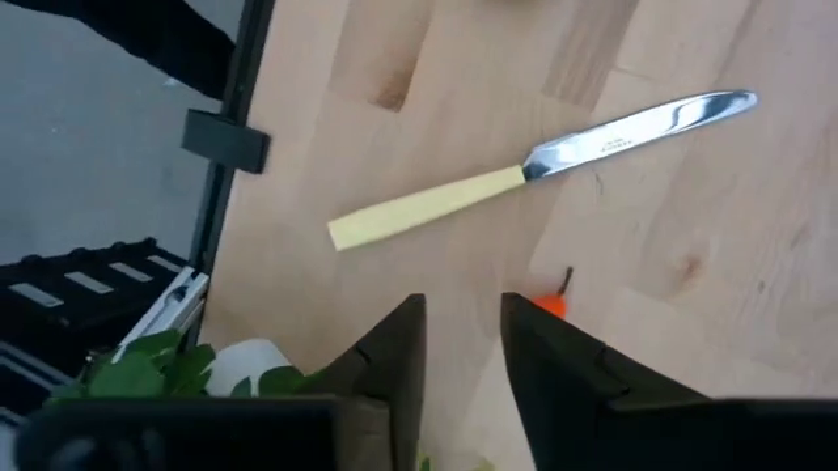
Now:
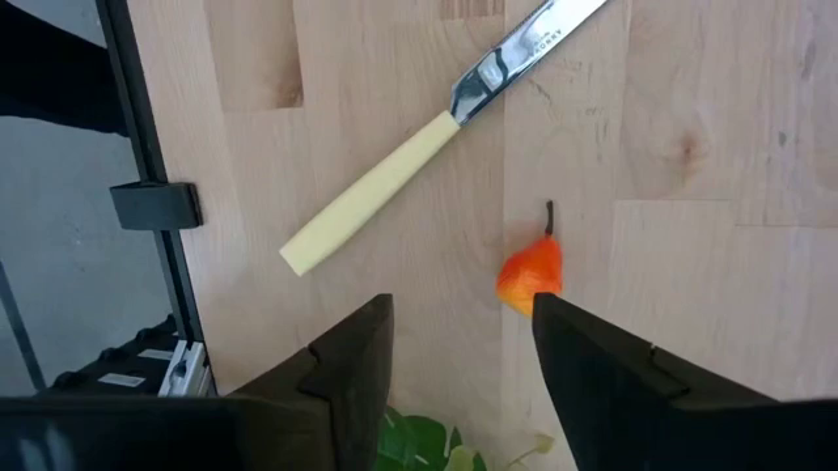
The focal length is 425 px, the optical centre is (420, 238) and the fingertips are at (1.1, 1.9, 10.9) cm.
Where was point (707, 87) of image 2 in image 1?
[722, 226]
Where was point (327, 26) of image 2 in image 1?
[448, 60]
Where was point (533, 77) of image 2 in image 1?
[596, 168]
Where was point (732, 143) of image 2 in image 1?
[725, 275]
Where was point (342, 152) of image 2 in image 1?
[413, 162]
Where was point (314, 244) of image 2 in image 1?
[362, 228]
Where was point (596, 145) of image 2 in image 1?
[624, 238]
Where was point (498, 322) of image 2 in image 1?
[488, 350]
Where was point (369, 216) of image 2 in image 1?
[420, 223]
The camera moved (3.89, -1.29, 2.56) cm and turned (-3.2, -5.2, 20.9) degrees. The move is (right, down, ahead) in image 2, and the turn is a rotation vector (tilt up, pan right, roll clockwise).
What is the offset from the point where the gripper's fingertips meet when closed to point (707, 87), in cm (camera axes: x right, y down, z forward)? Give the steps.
Match in image 1: (722, 226)
Lens distortion: small
With the camera's turn undone = (722, 226) rotated by (3.2, 5.2, -20.9) degrees = (756, 78)
Shift in x = 756 - 707 = 49 px
Pixels from centre = 756 - 420 = 336 px
Depth = (focal length · move right - pixels from centre · move ahead) / shift = (425 · 3.89 - 336 · 2.56) / 49 = (1653.25 - 860.16) / 49 = 793.09 / 49 = 16.2 cm
Right of the camera ≈ 11.1 cm
Down from the camera ≈ -5.8 cm
From the fingertips = (right, down, depth) - fingertips = (11.1, -5.8, 16.2) - (1.1, 1.9, 10.9) = (10.0, -7.7, 5.3) cm
Between the fingers? no
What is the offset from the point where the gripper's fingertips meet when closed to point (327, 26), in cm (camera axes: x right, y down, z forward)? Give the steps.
Match in image 1: (448, 60)
Lens distortion: small
With the camera's turn undone = (448, 60) rotated by (3.2, 5.2, -20.9) degrees = (415, 26)
Shift in x = 415 - 327 = 88 px
Pixels from centre = 415 - 420 = -5 px
Depth = (focal length · move right - pixels from centre · move ahead) / shift = (425 · 3.89 - (-5) · 2.56) / 88 = (1653.25 - (-12.8)) / 88 = 1666.05 / 88 = 18.9 cm
Right of the camera = (x - centre x) · depth / focal length = (327 - 420) · 18.9 / 425 = -4.1 cm
Down from the camera = (y - centre y) · depth / focal length = (26 - 238) · 18.9 / 425 = -9.4 cm
From the fingertips = (right, down, depth) - fingertips = (-4.1, -9.4, 18.9) - (1.1, 1.9, 10.9) = (-5.2, -11.3, 8.0) cm
Between the fingers? no
